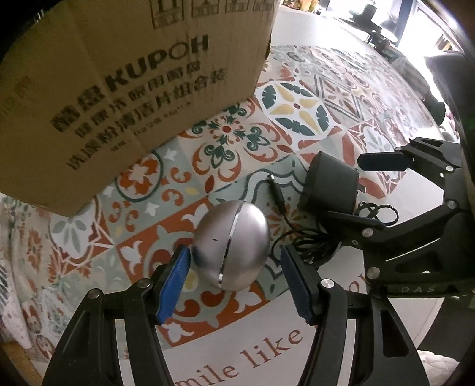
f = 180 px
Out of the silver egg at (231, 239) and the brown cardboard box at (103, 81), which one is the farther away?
silver egg
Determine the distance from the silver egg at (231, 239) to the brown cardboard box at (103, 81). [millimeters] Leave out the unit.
120
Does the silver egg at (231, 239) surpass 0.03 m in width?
yes
